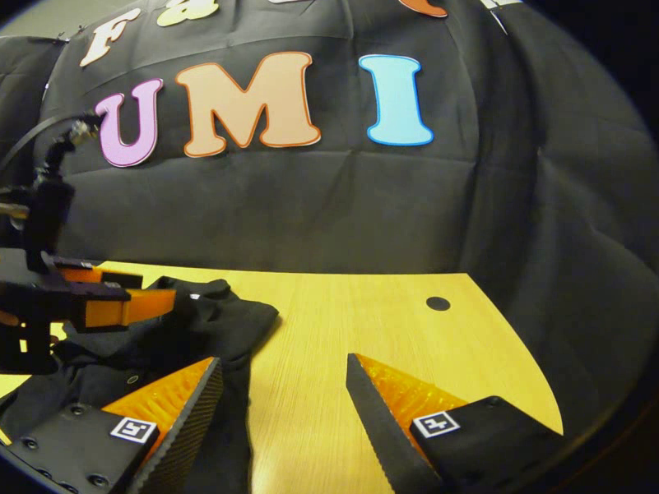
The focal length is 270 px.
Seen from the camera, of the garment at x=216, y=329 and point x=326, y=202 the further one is point x=326, y=202.
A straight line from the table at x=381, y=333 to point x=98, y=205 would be 94.4 cm long.
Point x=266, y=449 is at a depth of 20.0 cm.
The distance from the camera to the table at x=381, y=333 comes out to 43.9 cm.
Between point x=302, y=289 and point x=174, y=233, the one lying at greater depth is point x=174, y=233.
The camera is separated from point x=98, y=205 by 65.5 cm.
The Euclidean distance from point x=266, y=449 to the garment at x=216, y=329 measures 26.5 cm.
